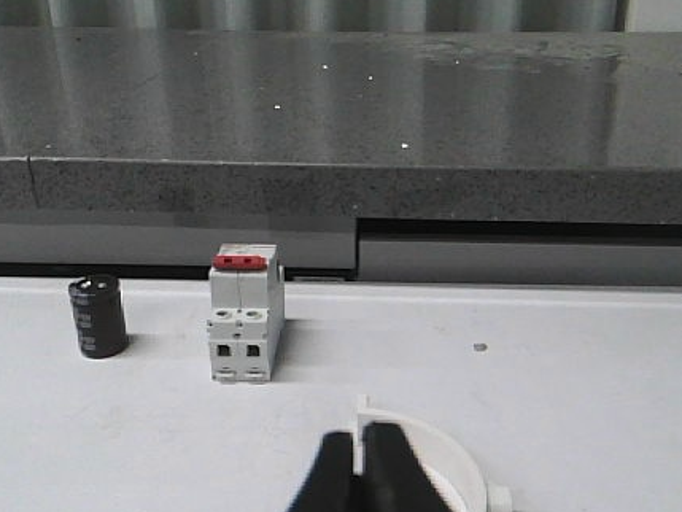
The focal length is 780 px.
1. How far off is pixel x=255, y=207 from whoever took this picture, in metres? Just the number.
0.555
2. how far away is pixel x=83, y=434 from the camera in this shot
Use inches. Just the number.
16.8
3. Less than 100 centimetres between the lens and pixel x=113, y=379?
Yes.
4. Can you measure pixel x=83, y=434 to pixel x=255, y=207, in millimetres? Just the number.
200
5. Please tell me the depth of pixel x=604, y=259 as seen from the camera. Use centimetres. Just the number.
57.1
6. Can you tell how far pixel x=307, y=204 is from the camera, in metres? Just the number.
0.551
